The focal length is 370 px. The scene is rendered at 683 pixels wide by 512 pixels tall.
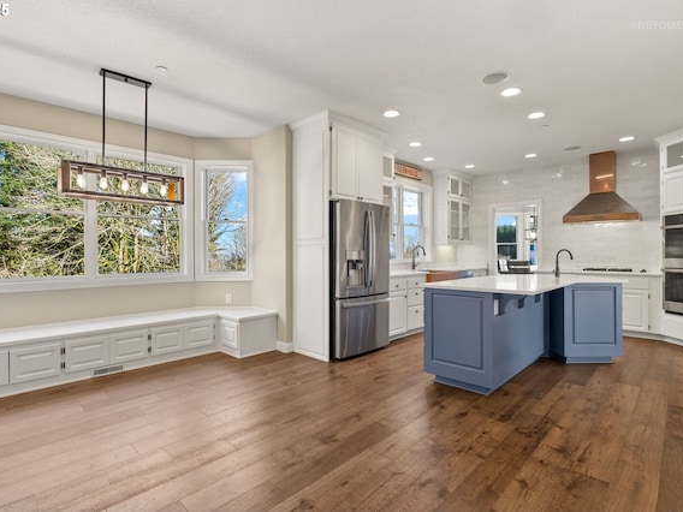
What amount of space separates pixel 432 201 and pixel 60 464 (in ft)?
20.9

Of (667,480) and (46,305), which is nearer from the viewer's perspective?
(667,480)

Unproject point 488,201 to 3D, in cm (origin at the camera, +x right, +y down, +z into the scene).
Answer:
(291, -108, 740)

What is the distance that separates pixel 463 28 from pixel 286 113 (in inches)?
85.6

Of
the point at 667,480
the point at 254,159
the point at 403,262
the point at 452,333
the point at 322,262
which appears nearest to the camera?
the point at 667,480

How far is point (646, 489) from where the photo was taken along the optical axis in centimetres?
193

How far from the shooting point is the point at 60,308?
3915 millimetres

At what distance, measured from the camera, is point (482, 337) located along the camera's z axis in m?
3.18

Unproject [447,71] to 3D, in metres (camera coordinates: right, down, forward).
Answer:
(0.91, -1.58, 3.20)

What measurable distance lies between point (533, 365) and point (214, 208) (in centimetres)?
432

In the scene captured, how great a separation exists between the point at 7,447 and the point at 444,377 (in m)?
3.28

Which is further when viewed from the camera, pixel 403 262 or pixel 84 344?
pixel 403 262

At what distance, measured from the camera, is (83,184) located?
9.98 ft

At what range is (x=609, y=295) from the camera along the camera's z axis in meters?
4.11

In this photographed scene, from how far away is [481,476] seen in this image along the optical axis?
2.04 m

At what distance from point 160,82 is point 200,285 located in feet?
8.39

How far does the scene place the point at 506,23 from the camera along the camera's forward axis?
8.26 ft

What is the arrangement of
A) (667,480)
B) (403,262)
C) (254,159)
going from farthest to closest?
1. (403,262)
2. (254,159)
3. (667,480)

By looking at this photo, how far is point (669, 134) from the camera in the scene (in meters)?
4.92

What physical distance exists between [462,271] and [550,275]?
6.12ft

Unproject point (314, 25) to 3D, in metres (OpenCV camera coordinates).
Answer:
(-0.18, -1.57, 2.55)

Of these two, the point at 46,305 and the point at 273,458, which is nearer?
the point at 273,458

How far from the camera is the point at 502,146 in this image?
5.45m
